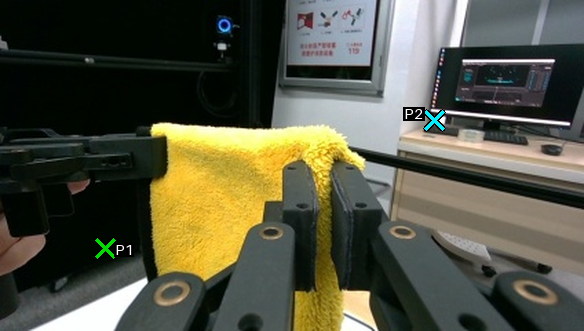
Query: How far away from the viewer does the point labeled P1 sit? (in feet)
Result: 4.9 ft
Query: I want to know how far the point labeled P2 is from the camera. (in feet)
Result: 5.7 ft
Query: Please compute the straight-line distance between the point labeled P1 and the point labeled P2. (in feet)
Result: 6.3 ft
